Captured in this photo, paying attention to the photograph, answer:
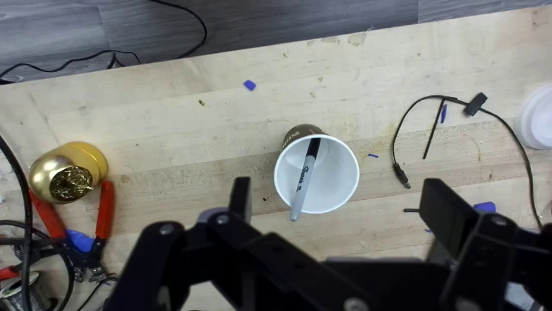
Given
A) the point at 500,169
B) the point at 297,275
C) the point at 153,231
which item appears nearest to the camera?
the point at 297,275

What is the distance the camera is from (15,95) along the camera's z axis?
39.3 cm

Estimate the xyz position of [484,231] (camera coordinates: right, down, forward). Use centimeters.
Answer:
(7.0, 2.5, 10.7)

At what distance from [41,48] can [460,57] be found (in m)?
1.44

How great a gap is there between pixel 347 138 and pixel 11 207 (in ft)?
1.56

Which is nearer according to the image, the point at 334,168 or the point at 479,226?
the point at 479,226

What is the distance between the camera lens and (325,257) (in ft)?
1.61

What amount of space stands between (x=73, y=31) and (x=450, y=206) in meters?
1.46

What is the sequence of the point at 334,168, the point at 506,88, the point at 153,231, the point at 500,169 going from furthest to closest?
the point at 500,169, the point at 506,88, the point at 334,168, the point at 153,231

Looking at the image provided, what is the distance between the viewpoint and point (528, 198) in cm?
47.1

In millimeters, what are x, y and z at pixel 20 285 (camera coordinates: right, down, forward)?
(-367, 183, 451)

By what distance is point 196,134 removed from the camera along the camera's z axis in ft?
1.38

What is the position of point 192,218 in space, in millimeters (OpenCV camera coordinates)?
(-125, 90, 460)

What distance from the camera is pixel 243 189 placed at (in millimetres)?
138

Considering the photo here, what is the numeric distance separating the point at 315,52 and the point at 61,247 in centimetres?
44.2

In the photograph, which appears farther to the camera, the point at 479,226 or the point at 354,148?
the point at 354,148

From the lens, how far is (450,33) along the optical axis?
0.39m

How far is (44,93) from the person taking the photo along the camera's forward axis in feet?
1.29

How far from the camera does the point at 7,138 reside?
1.346ft

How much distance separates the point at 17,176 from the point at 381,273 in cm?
48.8

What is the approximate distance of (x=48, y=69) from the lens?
1.25m

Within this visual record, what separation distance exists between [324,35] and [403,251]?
0.98 metres

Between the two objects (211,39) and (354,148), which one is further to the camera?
(211,39)
